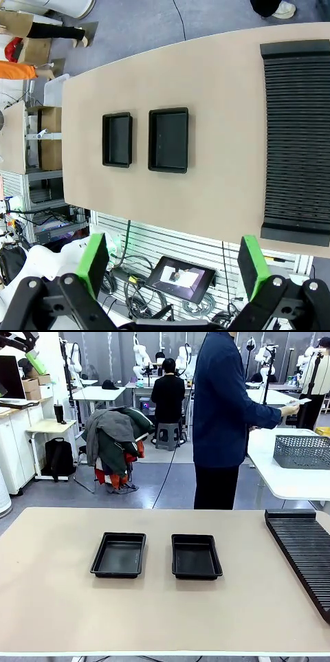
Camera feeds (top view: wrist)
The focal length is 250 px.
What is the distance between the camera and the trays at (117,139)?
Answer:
35.0 in
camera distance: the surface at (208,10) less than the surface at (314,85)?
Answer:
no
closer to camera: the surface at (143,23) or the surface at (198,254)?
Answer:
the surface at (198,254)
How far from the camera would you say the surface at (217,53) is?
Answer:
25.2 in
